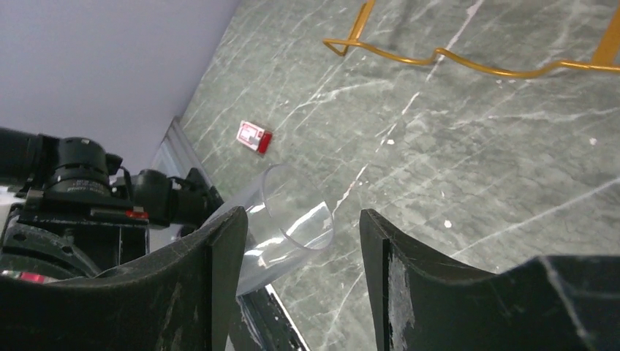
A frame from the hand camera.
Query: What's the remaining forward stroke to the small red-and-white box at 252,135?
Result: 29.8 centimetres.
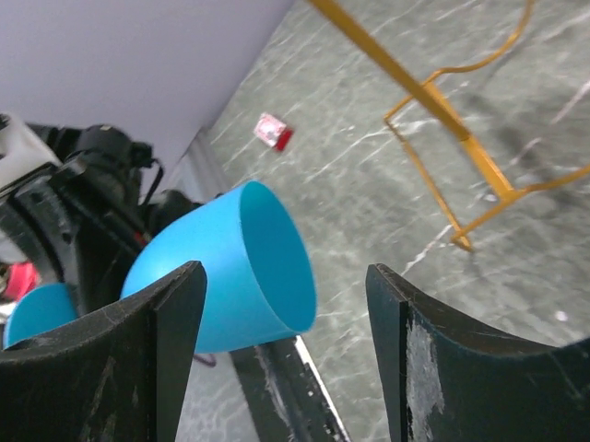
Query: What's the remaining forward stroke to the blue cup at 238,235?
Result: 2.7 centimetres.
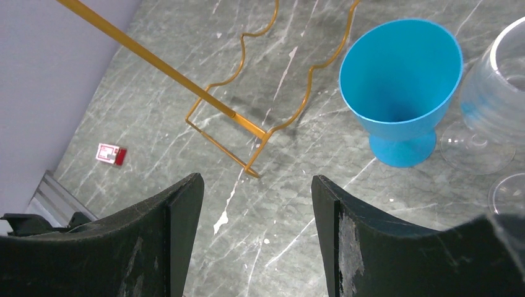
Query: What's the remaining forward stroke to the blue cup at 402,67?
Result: 12.7 centimetres.
